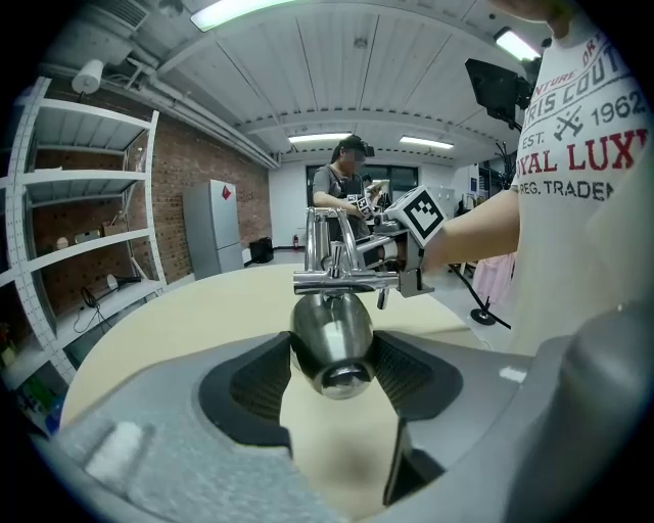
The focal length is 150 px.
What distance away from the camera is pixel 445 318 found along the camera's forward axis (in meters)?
0.304

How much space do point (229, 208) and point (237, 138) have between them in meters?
1.473

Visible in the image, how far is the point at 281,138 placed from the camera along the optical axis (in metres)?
2.855

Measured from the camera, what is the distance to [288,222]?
4.394m

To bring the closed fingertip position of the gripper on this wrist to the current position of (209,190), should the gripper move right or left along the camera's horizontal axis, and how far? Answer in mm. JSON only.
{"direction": "left", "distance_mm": 1334}

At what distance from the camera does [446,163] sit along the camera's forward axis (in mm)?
3567

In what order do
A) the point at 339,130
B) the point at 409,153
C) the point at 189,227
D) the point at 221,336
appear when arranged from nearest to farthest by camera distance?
the point at 221,336 < the point at 189,227 < the point at 339,130 < the point at 409,153

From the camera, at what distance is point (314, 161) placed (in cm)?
392.3

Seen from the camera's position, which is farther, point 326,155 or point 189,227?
point 326,155

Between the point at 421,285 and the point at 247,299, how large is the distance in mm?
462

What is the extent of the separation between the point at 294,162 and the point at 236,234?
10.396 ft

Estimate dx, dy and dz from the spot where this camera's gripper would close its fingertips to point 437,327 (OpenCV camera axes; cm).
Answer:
(23.3, 9.6, 16.9)

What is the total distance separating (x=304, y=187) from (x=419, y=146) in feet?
10.951

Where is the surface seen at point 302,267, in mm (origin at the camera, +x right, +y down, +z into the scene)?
(-119, 37, 723)

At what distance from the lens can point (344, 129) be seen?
2619 millimetres

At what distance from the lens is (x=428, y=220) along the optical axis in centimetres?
18.4

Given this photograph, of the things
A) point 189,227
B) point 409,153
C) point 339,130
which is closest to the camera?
point 189,227

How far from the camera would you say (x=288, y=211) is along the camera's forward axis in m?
4.314

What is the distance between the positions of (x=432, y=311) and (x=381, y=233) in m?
0.274

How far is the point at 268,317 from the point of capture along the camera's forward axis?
35.7cm

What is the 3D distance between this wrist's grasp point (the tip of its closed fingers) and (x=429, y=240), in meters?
0.182

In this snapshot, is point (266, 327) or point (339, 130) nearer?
point (266, 327)

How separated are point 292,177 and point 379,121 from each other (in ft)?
9.178

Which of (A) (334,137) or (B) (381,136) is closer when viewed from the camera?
(A) (334,137)

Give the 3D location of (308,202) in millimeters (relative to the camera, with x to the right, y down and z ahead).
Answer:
(-574, -1627, 4234)

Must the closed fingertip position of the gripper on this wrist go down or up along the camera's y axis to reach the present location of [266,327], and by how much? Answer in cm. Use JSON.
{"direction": "down", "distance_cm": 10.1}

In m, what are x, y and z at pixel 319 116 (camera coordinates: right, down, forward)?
(-0.146, -2.373, 2.007)
